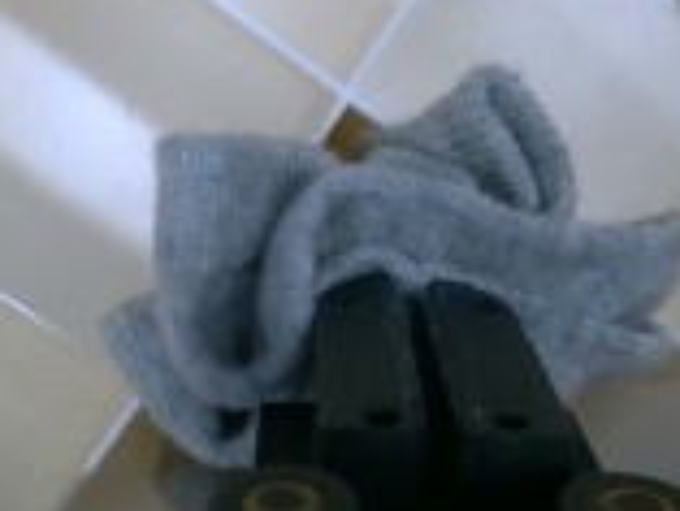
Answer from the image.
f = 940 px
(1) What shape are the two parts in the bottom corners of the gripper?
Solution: Round
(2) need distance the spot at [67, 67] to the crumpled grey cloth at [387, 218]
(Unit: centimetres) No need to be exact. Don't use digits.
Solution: eight centimetres
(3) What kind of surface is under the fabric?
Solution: It is a pale tiled surface with light grout lines.
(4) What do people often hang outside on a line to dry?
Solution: Wet laundry
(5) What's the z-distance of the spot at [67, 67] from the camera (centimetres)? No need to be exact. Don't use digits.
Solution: fifteen centimetres
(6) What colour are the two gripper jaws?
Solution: Black
